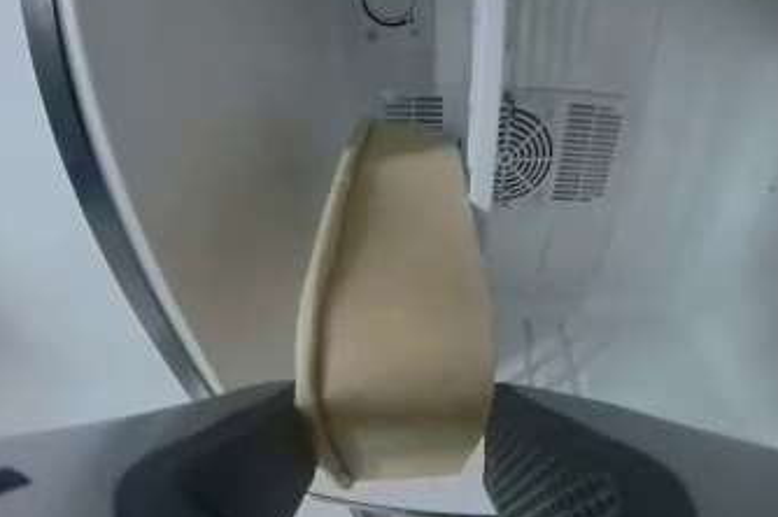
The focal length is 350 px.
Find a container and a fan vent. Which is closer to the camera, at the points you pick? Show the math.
Container: at (394, 313), depth ≈ 9.2 cm
Fan vent: at (546, 147), depth ≈ 28.3 cm
Compare the depths: 9.2 < 28.3
Closer: container
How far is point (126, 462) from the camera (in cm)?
4.4
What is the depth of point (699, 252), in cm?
29.8
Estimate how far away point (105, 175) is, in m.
0.10
